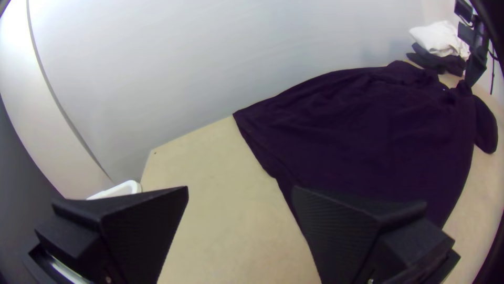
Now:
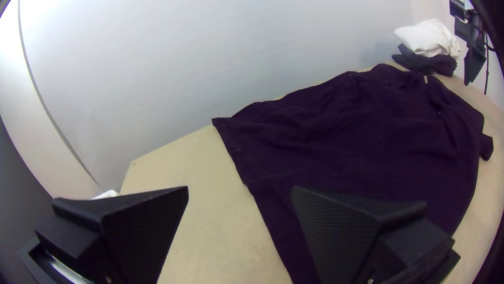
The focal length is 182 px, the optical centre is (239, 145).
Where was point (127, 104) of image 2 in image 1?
[146, 91]
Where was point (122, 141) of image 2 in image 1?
[138, 130]
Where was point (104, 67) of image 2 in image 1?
[122, 51]
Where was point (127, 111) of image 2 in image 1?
[145, 98]
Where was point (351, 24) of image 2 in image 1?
[369, 22]
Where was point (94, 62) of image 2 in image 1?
[111, 46]
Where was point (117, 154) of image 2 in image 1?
[132, 144]
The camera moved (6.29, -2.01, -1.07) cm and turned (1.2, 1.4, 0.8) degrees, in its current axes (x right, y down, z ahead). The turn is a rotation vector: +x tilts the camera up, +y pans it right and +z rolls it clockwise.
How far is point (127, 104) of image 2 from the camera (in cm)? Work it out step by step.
Match in image 1: (146, 91)
Lens distortion: too large to triangulate
Depth by eye ~ 51.4 cm
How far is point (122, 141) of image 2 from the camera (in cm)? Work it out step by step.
Match in image 1: (138, 130)
Lens distortion: too large to triangulate
Depth by eye ~ 57.7 cm
